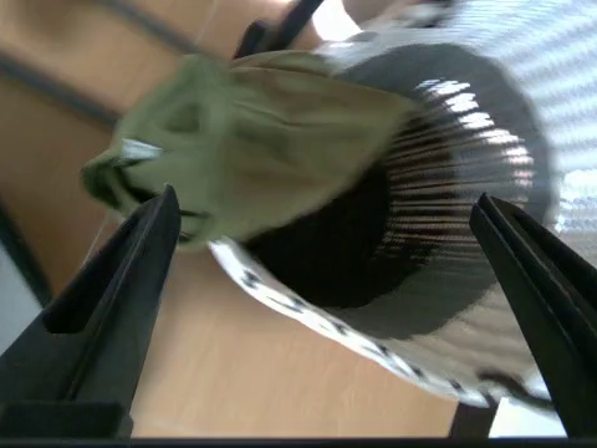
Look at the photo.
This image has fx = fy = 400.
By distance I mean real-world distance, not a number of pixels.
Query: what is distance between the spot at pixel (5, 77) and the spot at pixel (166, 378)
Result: 48.9 centimetres
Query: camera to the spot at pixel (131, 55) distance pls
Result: 58.5 centimetres
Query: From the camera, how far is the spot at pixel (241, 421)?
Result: 70.4 centimetres
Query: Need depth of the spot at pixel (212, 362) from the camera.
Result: 67.7 centimetres
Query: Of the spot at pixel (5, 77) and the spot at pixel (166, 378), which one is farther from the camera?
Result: the spot at pixel (166, 378)
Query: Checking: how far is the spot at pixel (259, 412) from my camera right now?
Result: 71.5 centimetres
